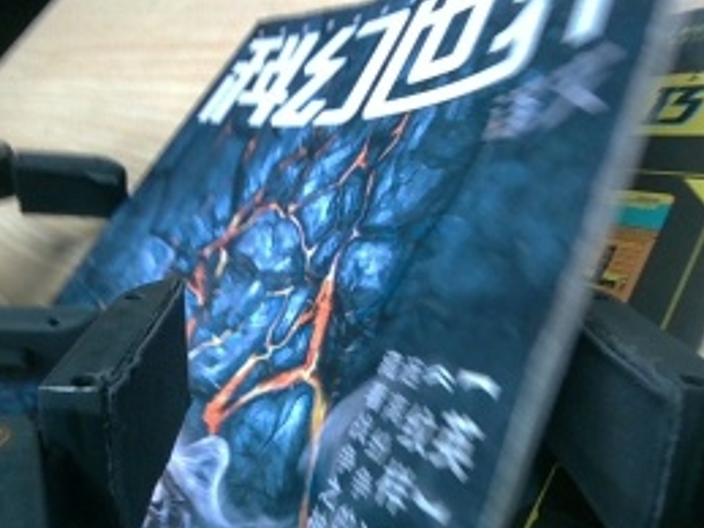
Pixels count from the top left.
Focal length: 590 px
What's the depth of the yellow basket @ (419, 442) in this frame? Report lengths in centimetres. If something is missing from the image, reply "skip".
skip
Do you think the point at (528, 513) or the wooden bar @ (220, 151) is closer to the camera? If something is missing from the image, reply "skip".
skip
Give a pixel on any cover, and its distance along the optical axis in centimetres. If something is missing from the image, reply "skip".
(332, 200), 15.1 cm
